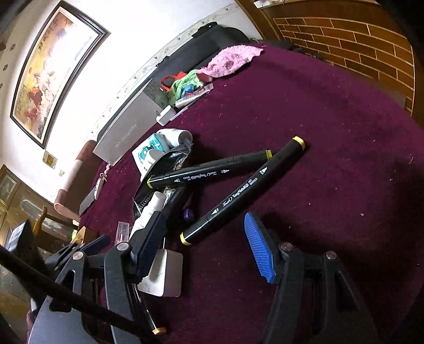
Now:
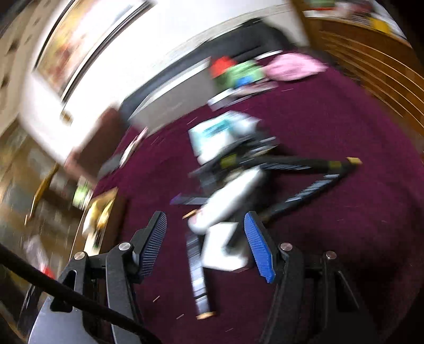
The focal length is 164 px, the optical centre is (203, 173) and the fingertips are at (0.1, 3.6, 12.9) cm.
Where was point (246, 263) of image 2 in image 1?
[175, 288]
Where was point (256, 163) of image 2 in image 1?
[182, 174]
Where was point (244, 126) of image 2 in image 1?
[174, 137]
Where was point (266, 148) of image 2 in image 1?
[184, 157]
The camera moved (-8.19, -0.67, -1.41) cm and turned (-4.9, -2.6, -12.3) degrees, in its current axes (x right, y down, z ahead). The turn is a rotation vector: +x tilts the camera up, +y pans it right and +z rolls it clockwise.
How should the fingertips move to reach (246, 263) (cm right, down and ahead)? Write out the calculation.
Same point in image 1: (175, 288)
Lens distortion: too large to triangulate
Depth by eye: about 14.1 cm
Right of the camera: about 4.2 cm
Down from the camera: about 8.9 cm
Offset = (right, down, depth) - fingertips = (4.2, 8.9, 14.1) - (0.1, 3.6, 12.9) = (4.1, 5.3, 1.2) cm
Between the fingers? no
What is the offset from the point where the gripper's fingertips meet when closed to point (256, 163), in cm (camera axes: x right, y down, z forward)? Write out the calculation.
Same point in image 1: (182, 174)
Lens distortion: small
Without the rotation = (182, 174) rotated by (4.9, 2.6, 12.3) degrees = (191, 156)
Parallax in x = 191 - 256 = -65 px
Pixels from centre = 191 - 203 = -12 px
Depth = (focal length * move right - pixels from centre * move ahead) / parallax = (164 * (-8.19) - (-12) * (-1.41)) / (-65) = (-1343.16 - 16.92) / (-65) = -1360.08 / (-65) = 20.9 cm
Right of the camera: about 7.0 cm
Down from the camera: about -1.4 cm
Offset = (right, down, depth) - fingertips = (7.0, -1.4, 20.9) - (0.1, 3.6, 12.9) = (6.9, -5.0, 8.0) cm
Between the fingers? no
